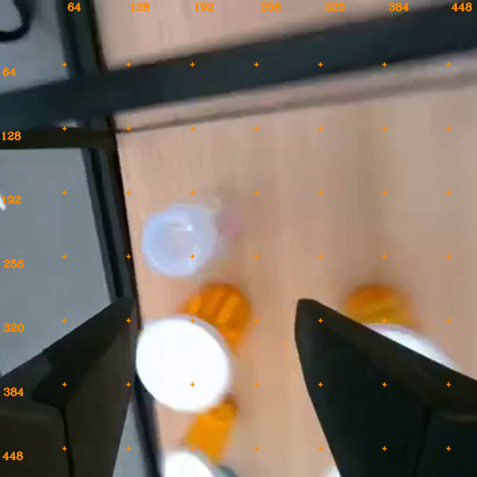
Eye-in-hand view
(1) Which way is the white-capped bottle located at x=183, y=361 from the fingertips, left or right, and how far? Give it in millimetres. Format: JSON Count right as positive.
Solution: {"right_mm": -9}
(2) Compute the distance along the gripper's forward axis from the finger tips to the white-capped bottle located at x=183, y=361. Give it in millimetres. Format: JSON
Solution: {"answer_mm": 61}
